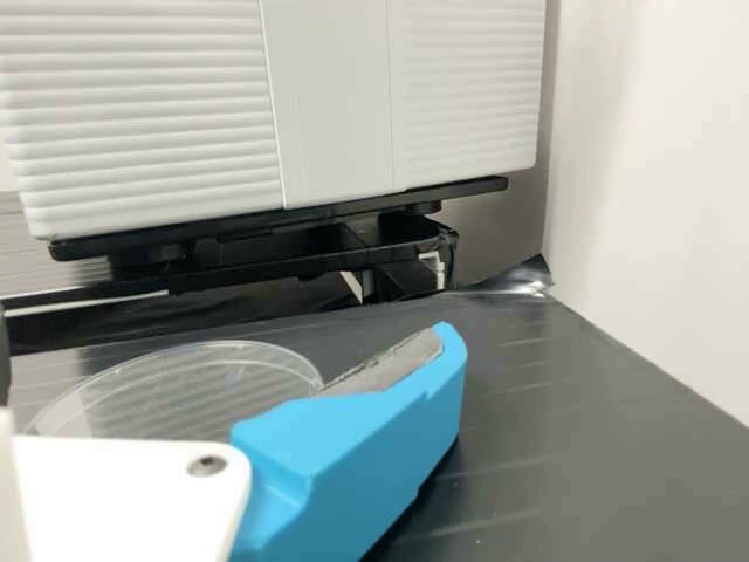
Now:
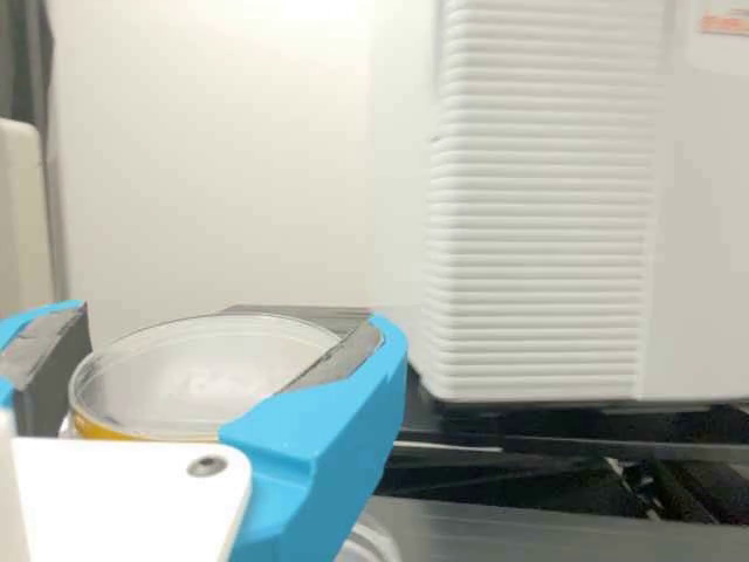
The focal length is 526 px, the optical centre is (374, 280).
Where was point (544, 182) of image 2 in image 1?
out of view
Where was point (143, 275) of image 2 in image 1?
out of view
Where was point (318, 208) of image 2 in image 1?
out of view
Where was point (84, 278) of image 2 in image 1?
out of view
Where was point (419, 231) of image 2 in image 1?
out of view
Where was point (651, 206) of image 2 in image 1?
out of view
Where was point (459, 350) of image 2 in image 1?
[41, 172]
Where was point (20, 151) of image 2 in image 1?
out of view
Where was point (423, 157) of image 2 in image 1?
out of view
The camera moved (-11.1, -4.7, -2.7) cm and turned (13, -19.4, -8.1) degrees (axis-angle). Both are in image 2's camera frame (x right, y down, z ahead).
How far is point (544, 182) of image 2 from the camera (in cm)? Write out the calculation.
In image 1: out of view, so can't triangulate
Estimated depth ≈ 30.8 cm
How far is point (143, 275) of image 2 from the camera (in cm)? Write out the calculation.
In image 1: out of view, so can't triangulate
Estimated depth ≈ 99.3 cm
